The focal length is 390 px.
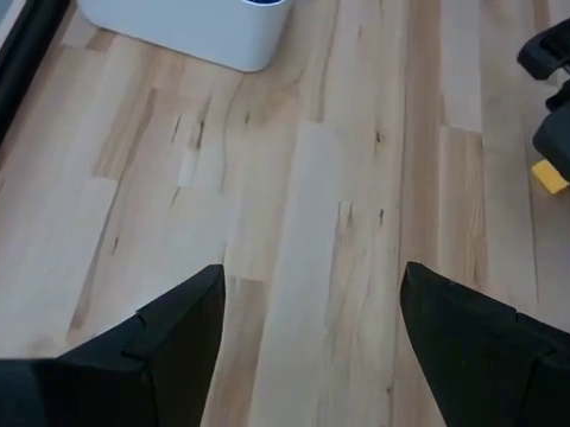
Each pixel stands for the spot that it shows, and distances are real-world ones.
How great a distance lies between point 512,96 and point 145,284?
39.0 centimetres

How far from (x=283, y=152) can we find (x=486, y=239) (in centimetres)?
18.8

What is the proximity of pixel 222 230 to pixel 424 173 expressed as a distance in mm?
184

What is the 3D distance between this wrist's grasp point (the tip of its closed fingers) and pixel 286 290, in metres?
0.183

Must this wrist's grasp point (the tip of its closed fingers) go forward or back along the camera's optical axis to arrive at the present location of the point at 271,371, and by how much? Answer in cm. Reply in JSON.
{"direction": "forward", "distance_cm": 15.7}

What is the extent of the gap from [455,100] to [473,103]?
0.019 meters

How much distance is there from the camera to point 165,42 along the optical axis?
1.112ft

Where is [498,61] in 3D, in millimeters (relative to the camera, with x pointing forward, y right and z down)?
(407, 223, -160)

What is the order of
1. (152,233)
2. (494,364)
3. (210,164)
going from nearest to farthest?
(494,364), (152,233), (210,164)

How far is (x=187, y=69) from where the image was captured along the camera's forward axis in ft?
1.125

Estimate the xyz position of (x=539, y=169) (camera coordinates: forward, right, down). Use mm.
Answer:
(360, 236, -41)

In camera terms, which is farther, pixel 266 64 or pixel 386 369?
pixel 266 64

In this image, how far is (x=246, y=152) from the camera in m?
0.324

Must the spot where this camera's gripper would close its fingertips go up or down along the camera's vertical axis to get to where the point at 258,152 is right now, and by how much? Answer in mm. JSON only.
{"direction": "up", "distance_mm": 72}

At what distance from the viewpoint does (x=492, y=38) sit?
1.370ft

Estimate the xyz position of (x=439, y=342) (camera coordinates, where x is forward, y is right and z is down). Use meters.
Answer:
(0.086, 0.034, 0.029)

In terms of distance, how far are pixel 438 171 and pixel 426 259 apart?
0.084 metres

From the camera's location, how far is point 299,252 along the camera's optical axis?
301 millimetres

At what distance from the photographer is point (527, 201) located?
13.82 inches

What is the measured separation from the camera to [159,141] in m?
0.315

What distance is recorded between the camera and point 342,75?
0.368m

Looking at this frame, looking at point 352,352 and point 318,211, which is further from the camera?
point 318,211

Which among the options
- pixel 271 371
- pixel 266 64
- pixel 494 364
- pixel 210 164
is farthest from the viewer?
pixel 266 64

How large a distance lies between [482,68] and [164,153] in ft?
1.084

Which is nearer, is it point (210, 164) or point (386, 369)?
point (386, 369)

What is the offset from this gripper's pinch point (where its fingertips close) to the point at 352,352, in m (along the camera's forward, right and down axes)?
(0.170, 0.041, 0.081)

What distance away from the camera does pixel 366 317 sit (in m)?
0.291
